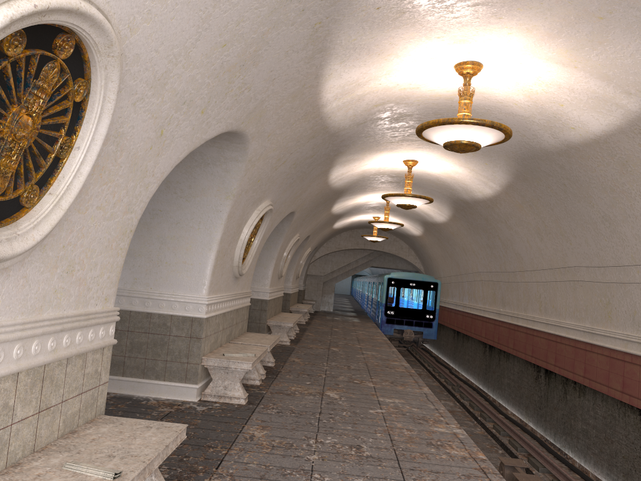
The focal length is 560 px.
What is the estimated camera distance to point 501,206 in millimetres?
11006

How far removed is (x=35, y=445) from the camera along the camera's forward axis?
9.74ft

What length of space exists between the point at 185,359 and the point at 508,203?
687cm

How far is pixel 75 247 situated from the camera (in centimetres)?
314

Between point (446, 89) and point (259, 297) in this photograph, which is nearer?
point (446, 89)

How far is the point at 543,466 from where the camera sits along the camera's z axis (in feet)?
27.7

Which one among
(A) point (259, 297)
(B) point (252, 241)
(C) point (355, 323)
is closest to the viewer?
(B) point (252, 241)

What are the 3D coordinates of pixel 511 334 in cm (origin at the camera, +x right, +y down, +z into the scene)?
(436, 214, 1267)

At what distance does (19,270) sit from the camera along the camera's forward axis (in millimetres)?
2645

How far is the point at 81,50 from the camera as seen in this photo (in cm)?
244

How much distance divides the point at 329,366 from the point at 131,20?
8.18 metres

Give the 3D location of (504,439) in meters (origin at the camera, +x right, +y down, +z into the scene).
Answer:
(3.34, 3.63, 10.10)

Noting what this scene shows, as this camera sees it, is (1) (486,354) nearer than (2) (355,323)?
Yes

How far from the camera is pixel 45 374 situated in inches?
118

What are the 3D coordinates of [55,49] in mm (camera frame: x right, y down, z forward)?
(-1088, -782, 2278)

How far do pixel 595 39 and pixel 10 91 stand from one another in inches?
185

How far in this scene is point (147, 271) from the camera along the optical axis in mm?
6628

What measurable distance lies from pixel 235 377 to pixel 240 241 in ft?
6.35

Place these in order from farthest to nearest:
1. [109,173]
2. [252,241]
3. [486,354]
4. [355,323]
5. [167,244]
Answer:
[355,323] > [486,354] > [252,241] > [167,244] > [109,173]

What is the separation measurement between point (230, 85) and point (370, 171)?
771 centimetres

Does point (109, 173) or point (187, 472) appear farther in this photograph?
point (187, 472)

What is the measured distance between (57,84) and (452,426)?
566 cm

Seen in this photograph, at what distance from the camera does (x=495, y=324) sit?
1403 centimetres
